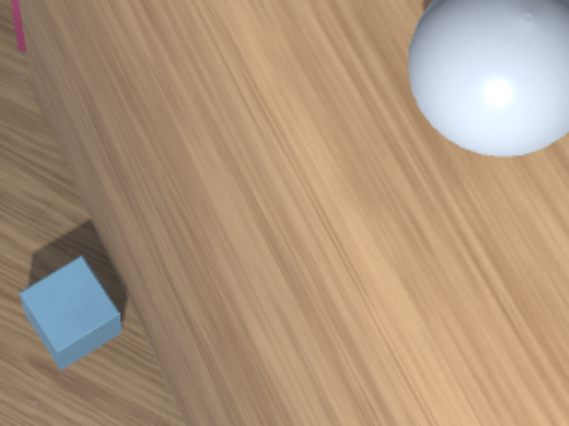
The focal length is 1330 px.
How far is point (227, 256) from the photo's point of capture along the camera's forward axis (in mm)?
458

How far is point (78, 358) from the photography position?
74.1 cm

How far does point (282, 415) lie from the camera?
1.566 feet

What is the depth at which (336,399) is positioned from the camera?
1.293ft

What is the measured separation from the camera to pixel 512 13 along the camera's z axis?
11.36 inches
